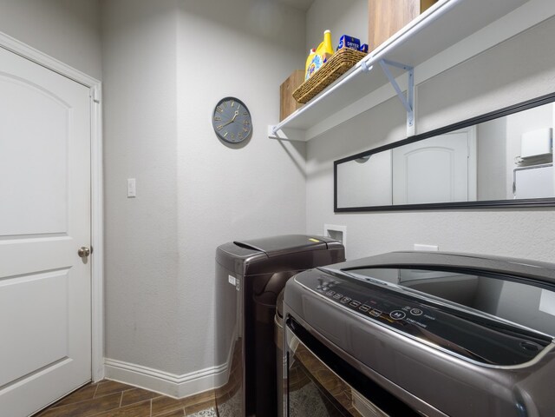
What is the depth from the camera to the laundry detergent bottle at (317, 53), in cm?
144.7
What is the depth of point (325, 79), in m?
1.300
